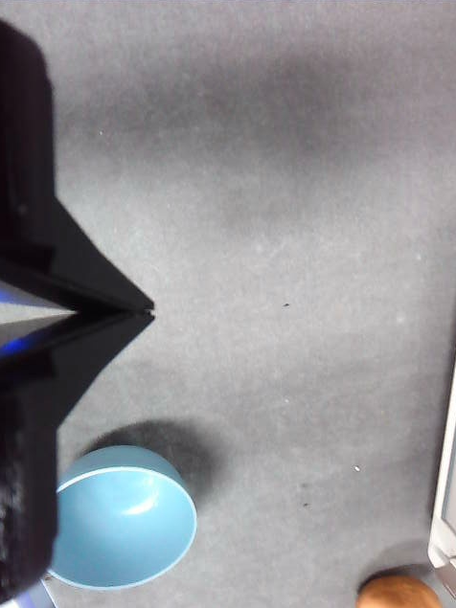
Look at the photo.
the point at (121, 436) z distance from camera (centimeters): 35.6
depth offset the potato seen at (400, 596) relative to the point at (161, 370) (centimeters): 11.2
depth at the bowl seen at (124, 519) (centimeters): 36.8
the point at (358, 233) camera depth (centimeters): 33.6
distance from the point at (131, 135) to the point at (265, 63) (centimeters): 9.8
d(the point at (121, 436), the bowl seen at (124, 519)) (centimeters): 7.5
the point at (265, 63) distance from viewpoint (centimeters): 28.3
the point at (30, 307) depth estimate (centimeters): 30.5
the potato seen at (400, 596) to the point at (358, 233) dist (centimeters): 38.9
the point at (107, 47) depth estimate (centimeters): 26.3
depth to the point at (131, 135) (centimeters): 28.1
